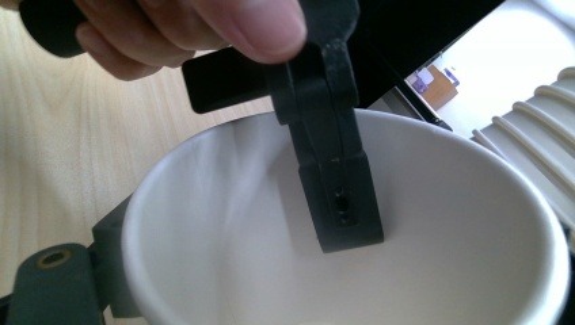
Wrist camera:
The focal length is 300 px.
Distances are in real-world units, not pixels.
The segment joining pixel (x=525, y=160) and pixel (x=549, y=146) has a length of 12 millimeters.
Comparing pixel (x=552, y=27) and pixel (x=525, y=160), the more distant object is pixel (x=552, y=27).
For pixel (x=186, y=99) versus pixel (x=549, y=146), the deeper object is pixel (x=186, y=99).
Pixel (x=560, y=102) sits 155 millimeters from the camera.
